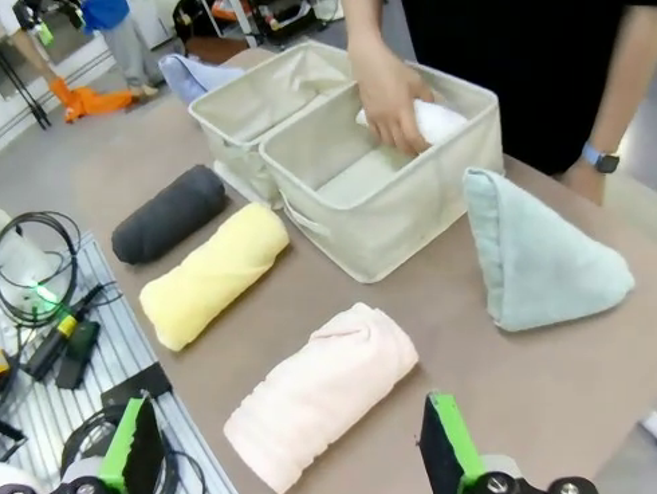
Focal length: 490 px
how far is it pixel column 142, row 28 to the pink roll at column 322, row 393 About 433.4 centimetres.
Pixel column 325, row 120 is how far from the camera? About 71.7 centimetres.
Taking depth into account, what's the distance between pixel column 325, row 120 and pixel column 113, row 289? About 59.2 centimetres.
